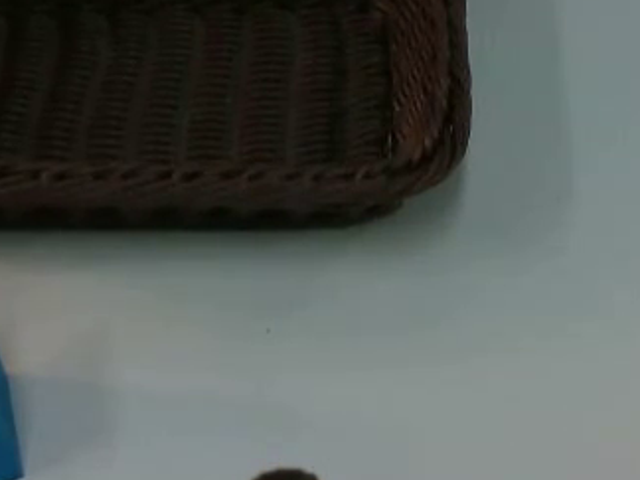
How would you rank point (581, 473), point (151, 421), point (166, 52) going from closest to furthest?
1. point (581, 473)
2. point (151, 421)
3. point (166, 52)

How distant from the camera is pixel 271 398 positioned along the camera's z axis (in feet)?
1.510

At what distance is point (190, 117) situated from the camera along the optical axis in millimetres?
546

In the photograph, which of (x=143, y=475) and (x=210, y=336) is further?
(x=210, y=336)

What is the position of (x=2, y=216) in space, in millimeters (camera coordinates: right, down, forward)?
(-132, -10, 512)

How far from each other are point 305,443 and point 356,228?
0.345 feet

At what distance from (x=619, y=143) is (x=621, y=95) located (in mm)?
31

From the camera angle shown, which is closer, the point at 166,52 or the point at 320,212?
the point at 320,212

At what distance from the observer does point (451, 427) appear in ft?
1.463

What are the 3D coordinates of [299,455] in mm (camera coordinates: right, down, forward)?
(-8, 79, 444)

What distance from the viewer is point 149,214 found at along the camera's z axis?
19.70 inches

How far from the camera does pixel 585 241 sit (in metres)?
0.497

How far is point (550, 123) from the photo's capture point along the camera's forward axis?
0.543m

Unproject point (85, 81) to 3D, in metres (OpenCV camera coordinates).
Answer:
(-0.108, -0.073, 0.564)

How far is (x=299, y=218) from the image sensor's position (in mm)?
500

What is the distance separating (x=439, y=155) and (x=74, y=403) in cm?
16.9

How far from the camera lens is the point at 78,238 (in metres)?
0.520

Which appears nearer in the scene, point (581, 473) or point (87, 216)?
point (581, 473)

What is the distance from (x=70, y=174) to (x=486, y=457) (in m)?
0.188

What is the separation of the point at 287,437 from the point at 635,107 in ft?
0.746

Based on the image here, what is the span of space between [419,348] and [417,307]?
20mm

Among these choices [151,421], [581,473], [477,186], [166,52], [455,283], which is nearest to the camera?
[581,473]

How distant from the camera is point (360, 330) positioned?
477 mm
